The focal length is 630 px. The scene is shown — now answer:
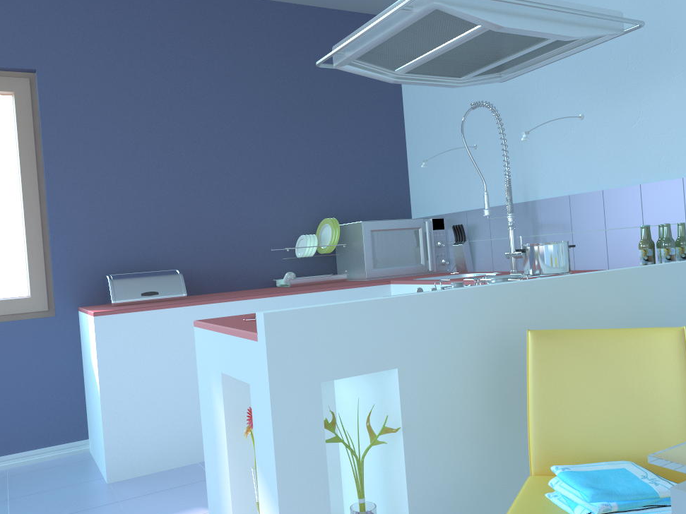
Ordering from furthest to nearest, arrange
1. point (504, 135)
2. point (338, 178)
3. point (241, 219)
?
point (338, 178) > point (241, 219) > point (504, 135)

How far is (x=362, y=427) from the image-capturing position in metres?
1.76

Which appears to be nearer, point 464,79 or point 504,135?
point 464,79

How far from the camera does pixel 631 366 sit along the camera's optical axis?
4.60 ft

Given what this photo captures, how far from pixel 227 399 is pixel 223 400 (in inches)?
0.4

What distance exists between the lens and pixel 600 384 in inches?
56.0

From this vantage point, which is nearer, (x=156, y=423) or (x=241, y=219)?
(x=156, y=423)

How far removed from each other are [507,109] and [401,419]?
7.65 ft

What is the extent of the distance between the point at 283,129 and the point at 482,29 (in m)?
2.12

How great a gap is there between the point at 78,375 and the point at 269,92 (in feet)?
6.35

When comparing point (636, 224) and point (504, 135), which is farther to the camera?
point (504, 135)

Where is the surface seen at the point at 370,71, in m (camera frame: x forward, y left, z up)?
(2.25, -0.10, 0.67)

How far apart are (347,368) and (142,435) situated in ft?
5.51

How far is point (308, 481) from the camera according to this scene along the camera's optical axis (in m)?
1.45

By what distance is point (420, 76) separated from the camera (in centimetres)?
235

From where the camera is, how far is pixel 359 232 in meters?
3.67

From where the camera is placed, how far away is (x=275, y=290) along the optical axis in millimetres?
3392

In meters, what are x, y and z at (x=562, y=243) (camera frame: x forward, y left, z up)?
(2.07, -0.73, 0.04)

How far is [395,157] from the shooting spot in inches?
167

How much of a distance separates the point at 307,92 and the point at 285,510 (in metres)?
2.99

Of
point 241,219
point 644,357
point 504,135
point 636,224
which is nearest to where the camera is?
point 644,357

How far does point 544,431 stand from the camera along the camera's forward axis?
1.45 m

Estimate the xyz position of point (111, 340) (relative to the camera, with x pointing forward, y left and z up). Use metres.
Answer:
(2.77, 1.02, -0.37)
